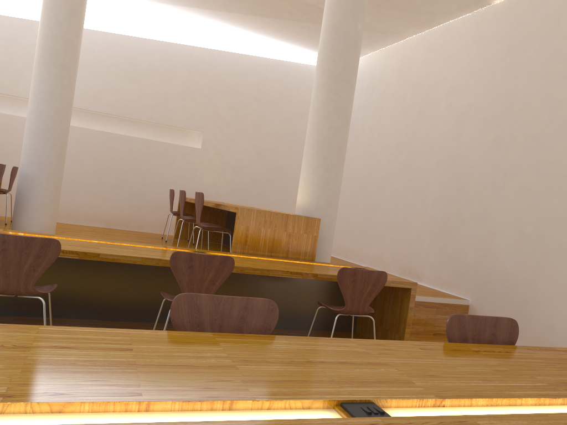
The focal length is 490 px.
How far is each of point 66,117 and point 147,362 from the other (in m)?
4.70

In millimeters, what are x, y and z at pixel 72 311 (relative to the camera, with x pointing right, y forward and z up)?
(-1553, 3609, -730)

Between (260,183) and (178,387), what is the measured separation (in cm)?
692

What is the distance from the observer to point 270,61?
7889 mm

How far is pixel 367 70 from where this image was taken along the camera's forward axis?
7.59 metres

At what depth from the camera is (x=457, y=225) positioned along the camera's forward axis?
5278 millimetres

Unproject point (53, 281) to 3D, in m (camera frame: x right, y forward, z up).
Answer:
(-1.66, 3.55, -0.50)

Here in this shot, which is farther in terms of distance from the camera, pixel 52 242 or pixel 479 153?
pixel 479 153

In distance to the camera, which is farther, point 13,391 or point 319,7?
point 319,7

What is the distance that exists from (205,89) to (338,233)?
3046 mm

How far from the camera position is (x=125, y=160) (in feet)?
23.6

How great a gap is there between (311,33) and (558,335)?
16.6 feet

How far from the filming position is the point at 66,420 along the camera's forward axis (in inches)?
35.9

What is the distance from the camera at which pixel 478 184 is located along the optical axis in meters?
5.07

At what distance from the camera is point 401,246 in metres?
6.18

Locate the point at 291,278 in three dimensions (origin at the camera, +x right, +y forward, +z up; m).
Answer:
(0.07, 4.21, -0.57)

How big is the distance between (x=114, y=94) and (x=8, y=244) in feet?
16.5

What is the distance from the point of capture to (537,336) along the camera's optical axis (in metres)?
4.18

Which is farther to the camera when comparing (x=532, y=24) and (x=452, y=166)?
(x=452, y=166)

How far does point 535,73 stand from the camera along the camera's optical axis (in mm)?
4575

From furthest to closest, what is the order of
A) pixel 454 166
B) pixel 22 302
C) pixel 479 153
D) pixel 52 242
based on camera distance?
1. pixel 454 166
2. pixel 479 153
3. pixel 22 302
4. pixel 52 242

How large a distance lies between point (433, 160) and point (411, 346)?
4389 millimetres

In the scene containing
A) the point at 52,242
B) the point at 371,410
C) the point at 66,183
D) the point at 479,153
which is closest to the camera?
the point at 371,410
